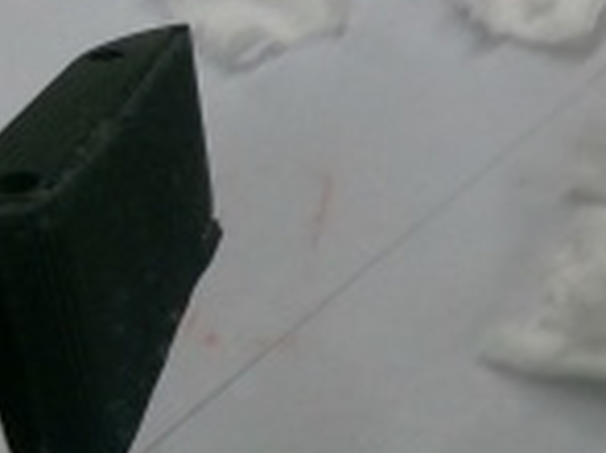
The z-distance from the camera to pixel column 401, row 121 is 214 mm.
The z-distance from the camera to pixel column 550, row 240 is 191 mm.
The z-distance from the camera to pixel column 459, row 253 is 194 mm.
The z-distance from the camera to pixel column 447, row 236 is 197 mm.
The z-distance from the camera to pixel column 323, row 426 is 182 mm.
